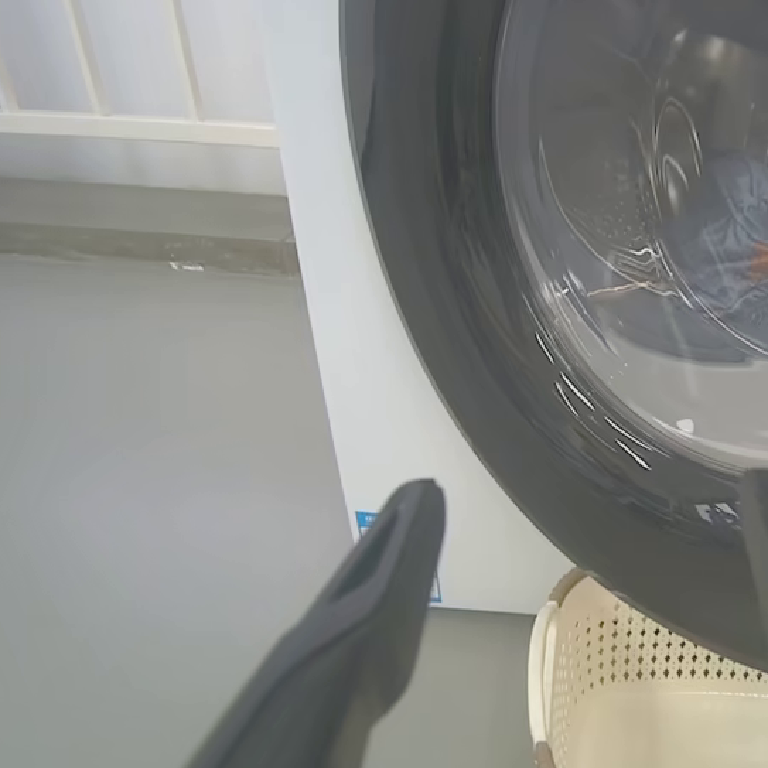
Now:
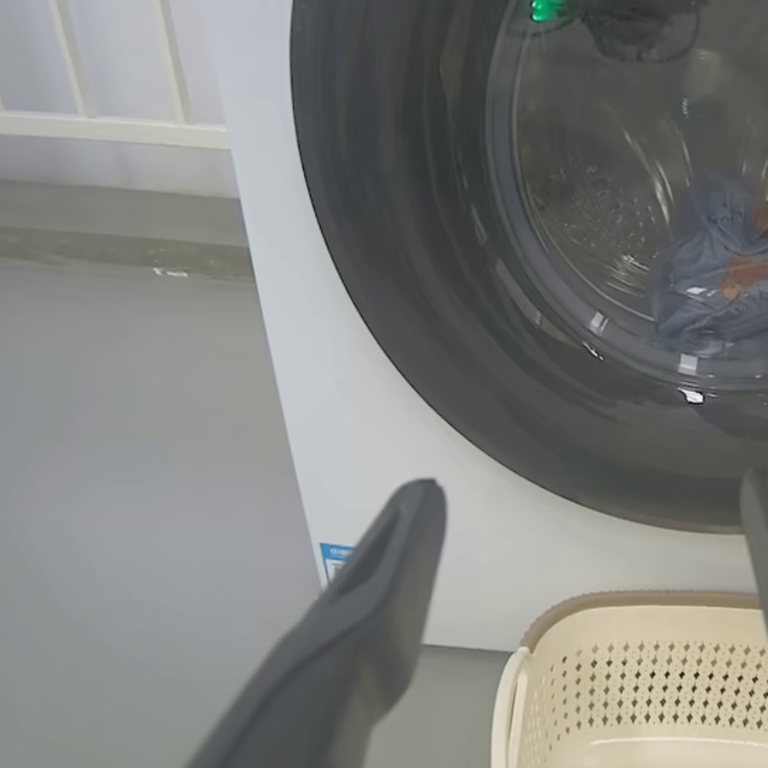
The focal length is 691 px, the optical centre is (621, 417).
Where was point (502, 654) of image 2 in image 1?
[528, 616]
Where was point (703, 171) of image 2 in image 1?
[713, 154]
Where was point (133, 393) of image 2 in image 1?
[158, 383]
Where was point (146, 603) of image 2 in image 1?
[185, 578]
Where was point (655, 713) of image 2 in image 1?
[674, 669]
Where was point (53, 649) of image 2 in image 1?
[100, 623]
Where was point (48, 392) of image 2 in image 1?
[76, 384]
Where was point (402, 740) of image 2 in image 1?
[436, 698]
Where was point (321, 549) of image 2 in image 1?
[356, 517]
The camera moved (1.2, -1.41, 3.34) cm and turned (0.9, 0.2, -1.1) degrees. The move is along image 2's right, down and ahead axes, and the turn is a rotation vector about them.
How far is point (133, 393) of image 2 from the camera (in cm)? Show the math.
In image 1: (158, 383)
Lens distortion: too large to triangulate
Estimated depth ≈ 96.4 cm
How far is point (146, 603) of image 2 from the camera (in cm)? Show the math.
In image 1: (185, 578)
Lens distortion: too large to triangulate
Estimated depth ≈ 66.7 cm
